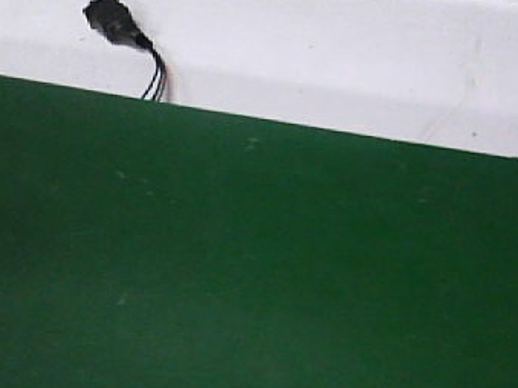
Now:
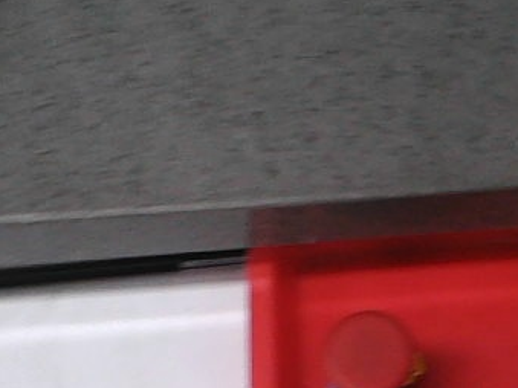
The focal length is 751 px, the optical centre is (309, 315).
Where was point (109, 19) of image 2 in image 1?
out of view
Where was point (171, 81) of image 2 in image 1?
out of view
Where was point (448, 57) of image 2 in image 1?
out of view
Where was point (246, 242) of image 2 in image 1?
out of view
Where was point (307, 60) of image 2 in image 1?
out of view
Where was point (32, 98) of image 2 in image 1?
out of view
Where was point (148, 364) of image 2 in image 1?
out of view
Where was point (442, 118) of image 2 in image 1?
out of view
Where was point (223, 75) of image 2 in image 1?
out of view
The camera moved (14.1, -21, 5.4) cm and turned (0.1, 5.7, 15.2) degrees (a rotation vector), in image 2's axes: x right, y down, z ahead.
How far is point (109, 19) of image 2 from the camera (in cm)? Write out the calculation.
In image 1: out of view, so can't triangulate
Depth by eye ≈ 35.6 cm
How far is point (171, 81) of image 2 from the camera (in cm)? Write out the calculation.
In image 1: out of view, so can't triangulate
Depth by eye ≈ 34.2 cm
